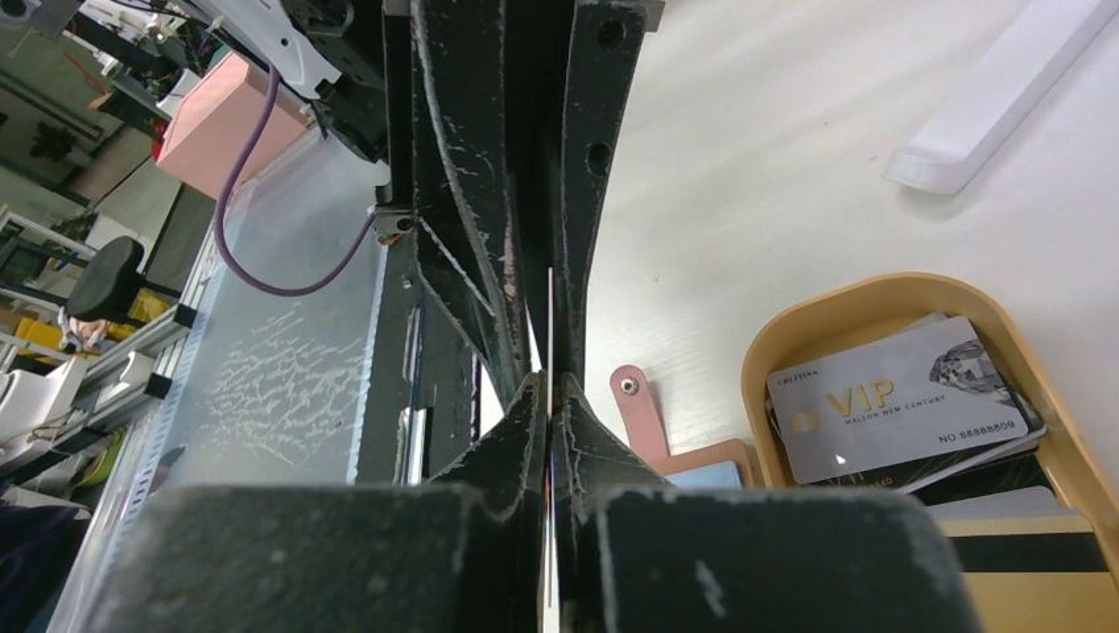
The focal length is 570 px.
Before I do anything, I need to know how wide the card at (x=903, y=401) is. A rough figure will do.
=> Looks like 5 centimetres.
